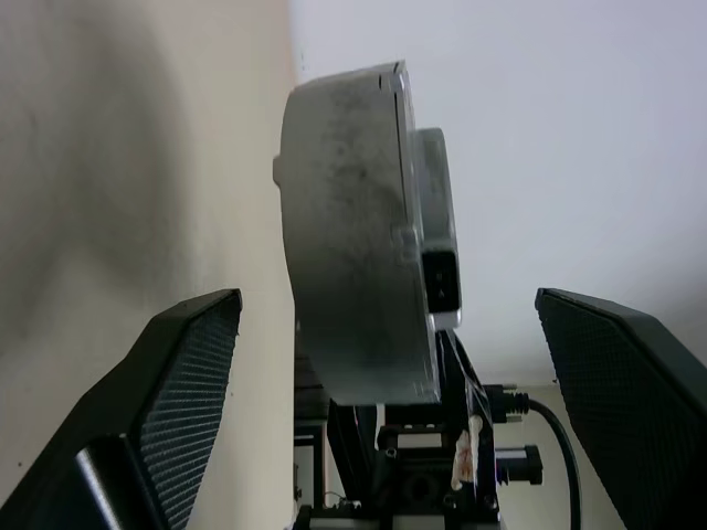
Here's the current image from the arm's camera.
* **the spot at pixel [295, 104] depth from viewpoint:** 0.091 meters
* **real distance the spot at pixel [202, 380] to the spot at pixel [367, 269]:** 0.036 meters
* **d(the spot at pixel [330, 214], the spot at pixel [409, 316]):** 0.025 meters
